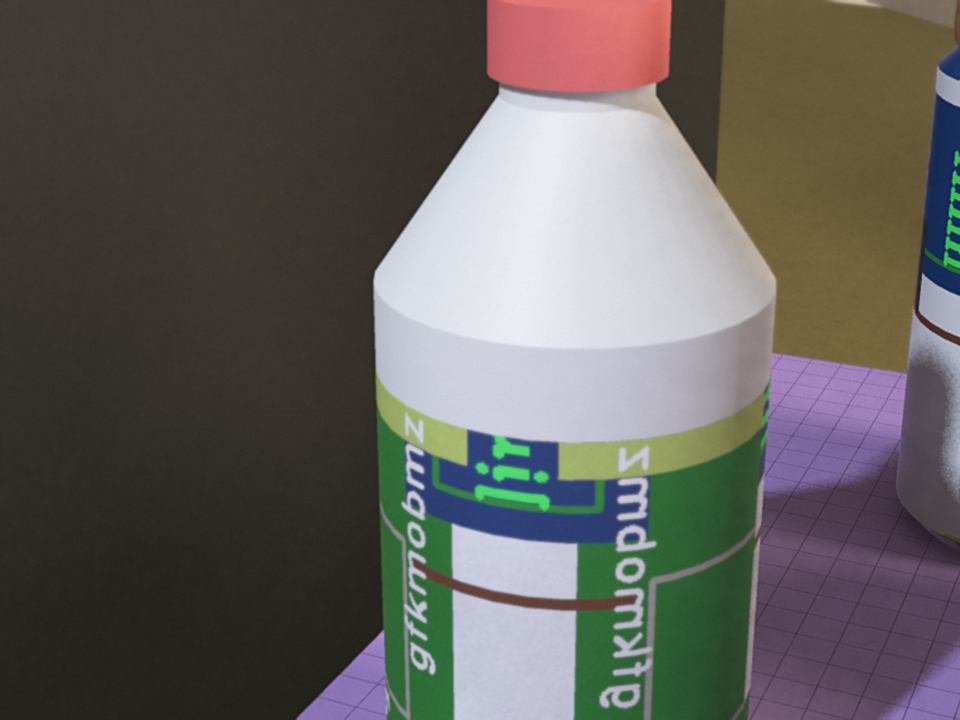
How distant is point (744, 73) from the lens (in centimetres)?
420.9

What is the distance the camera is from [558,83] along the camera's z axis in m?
0.257

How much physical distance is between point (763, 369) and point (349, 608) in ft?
1.795

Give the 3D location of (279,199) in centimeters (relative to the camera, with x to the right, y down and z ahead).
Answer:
(-8.5, -6.8, 69.4)

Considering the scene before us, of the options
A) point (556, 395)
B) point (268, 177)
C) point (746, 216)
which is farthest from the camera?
point (746, 216)

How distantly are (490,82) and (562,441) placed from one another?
1.791ft

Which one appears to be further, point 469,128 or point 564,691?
point 469,128

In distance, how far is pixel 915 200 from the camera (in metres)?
3.127

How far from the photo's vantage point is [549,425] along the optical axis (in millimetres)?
258

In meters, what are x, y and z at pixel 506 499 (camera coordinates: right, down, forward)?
(0.004, 0.023, 0.264)

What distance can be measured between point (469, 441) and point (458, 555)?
0.071ft

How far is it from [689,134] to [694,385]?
691mm

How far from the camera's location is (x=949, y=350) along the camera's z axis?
0.403 meters

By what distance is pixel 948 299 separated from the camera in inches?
15.76

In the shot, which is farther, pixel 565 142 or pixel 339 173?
pixel 339 173

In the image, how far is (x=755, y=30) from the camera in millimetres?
4763

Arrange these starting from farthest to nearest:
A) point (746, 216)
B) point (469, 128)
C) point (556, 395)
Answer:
point (746, 216)
point (469, 128)
point (556, 395)

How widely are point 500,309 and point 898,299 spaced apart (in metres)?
2.446

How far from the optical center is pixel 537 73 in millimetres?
258

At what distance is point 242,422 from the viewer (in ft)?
2.327

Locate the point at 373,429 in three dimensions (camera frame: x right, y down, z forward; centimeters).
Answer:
(-5.1, 3.3, 77.9)

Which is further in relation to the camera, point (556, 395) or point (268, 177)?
point (268, 177)

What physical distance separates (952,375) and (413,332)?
189 millimetres
